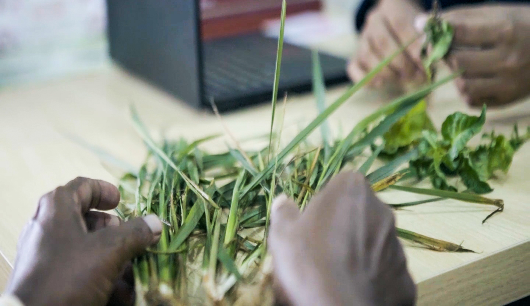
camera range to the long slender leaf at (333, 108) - 0.776 m
